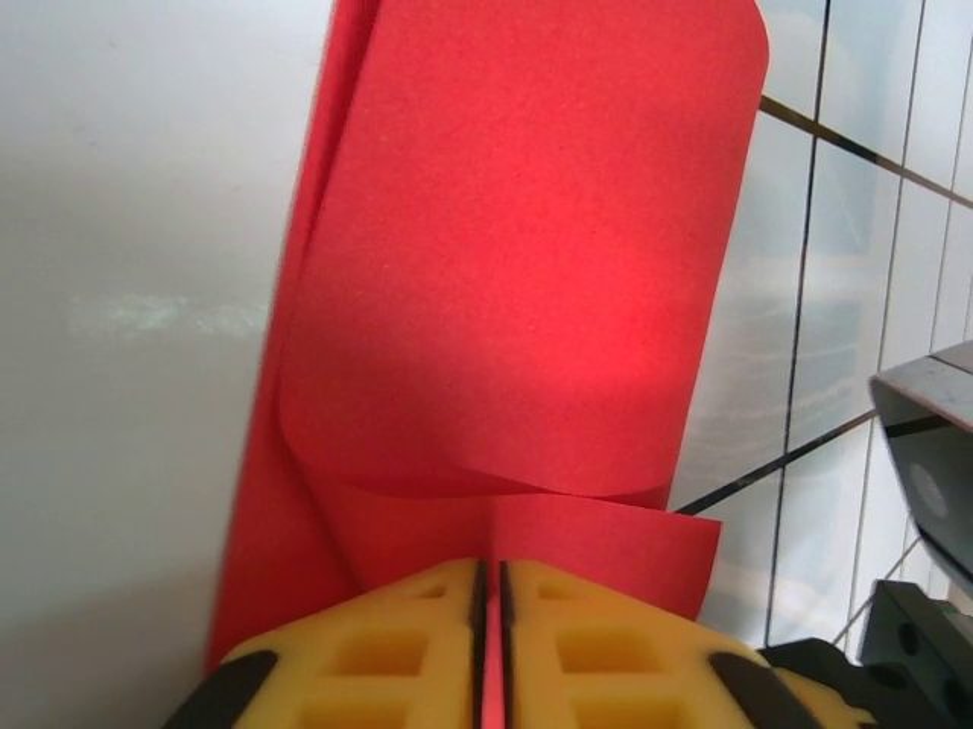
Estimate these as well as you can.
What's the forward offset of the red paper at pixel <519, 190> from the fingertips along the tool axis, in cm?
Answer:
2.7 centimeters.
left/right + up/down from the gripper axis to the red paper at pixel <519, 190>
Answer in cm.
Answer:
0.4 centimeters to the right; 5.6 centimeters up.
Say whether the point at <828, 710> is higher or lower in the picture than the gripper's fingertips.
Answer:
Lower.
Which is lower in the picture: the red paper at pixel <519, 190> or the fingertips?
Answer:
The fingertips.
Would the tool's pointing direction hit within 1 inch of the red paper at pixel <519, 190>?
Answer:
No.
